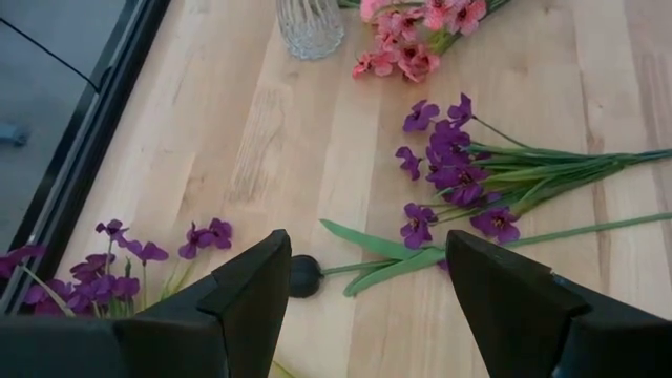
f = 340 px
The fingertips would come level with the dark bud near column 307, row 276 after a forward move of 14 centimeters.
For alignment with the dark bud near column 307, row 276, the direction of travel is left.
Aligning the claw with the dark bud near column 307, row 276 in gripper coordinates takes 4 centimeters left and 10 centimeters down.
